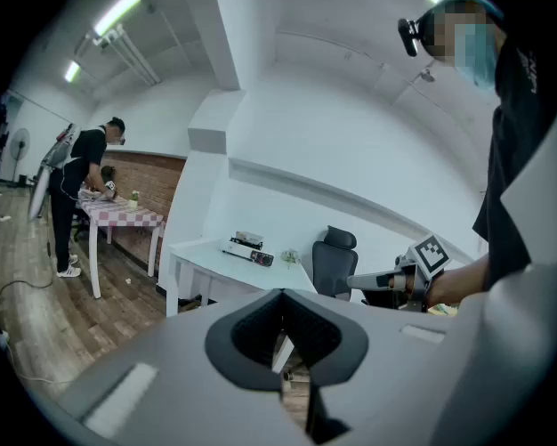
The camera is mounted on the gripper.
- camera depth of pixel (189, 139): 96.8cm
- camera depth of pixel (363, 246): 118.8cm
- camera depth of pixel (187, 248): 63.7cm
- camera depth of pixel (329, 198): 120.2cm
